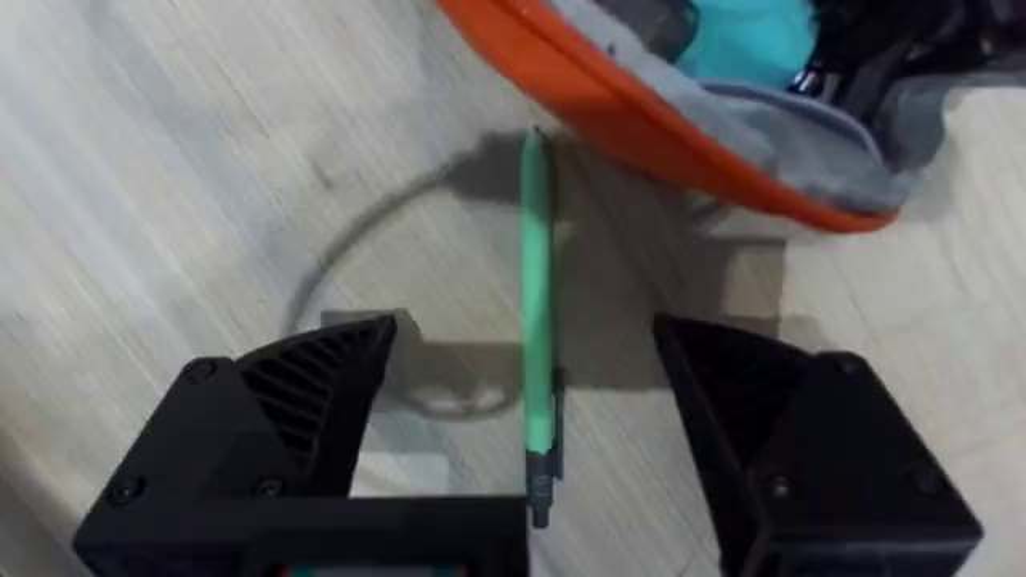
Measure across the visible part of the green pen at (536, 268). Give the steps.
Physical size: about 14.6 cm
Edges: (532, 129), (545, 526)
Size in the image = sqrt((545 - 532)^2 + (526 - 129)^2) = 397 px
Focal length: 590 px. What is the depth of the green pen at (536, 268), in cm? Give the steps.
Depth = focal length * physical size / size in the image = 590 * 14.6 / 397 = 21.7 cm
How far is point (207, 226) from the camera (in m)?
0.219
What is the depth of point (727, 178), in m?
0.115
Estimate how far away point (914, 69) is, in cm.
14.9
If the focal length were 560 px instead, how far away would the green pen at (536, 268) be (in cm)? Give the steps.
Depth = focal length * physical size / size in the image = 560 * 14.6 / 397 = 20.6 cm
